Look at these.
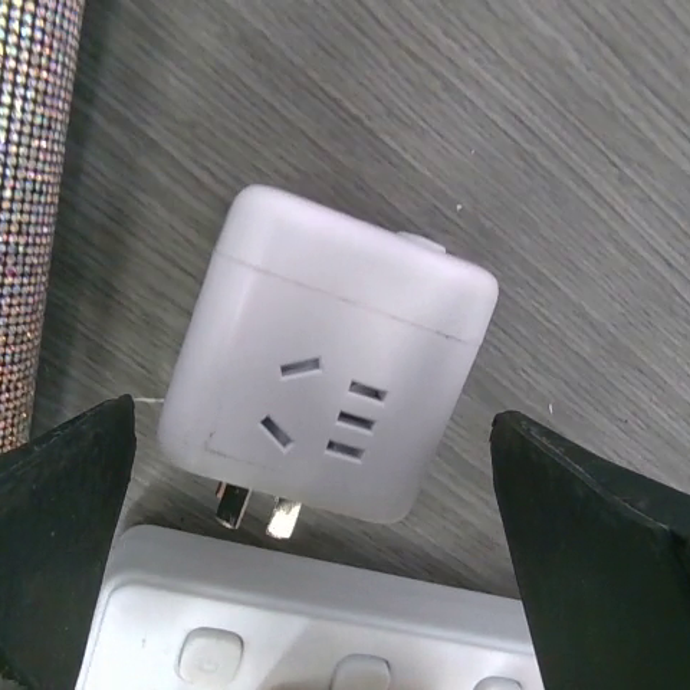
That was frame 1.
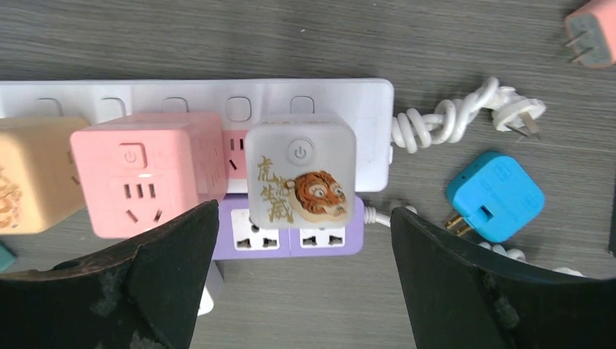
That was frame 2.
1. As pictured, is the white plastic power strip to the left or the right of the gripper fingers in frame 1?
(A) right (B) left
B
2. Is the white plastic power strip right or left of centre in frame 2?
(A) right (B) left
B
